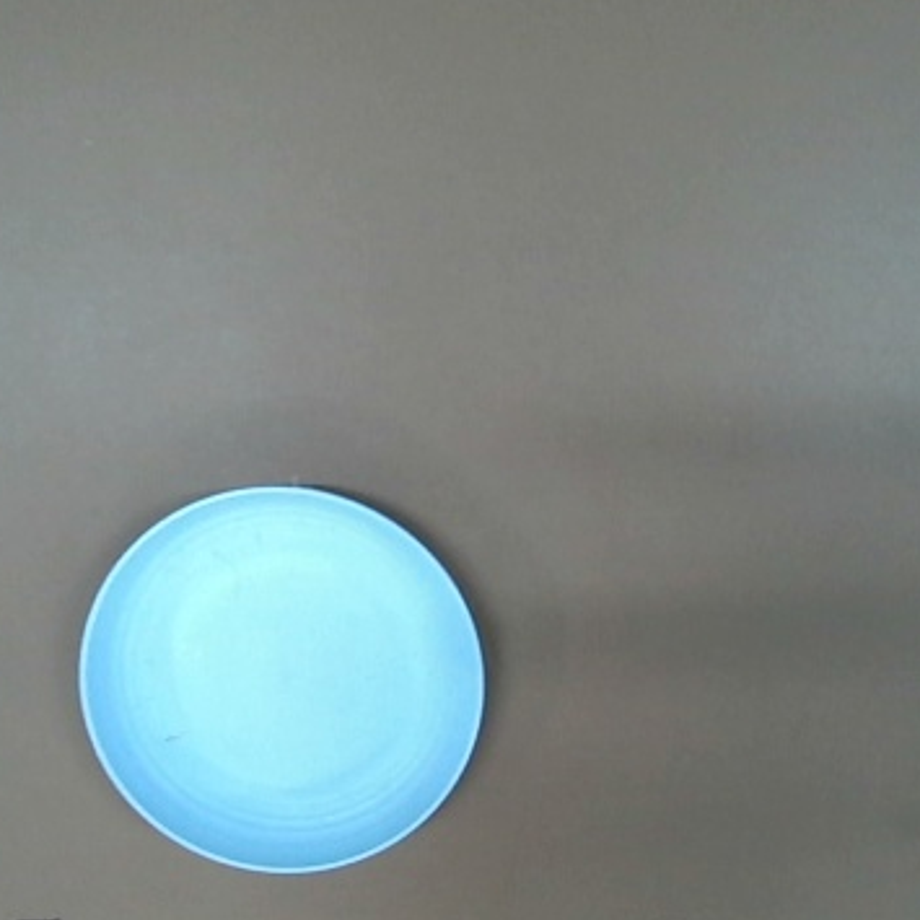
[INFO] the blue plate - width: 0.20 m
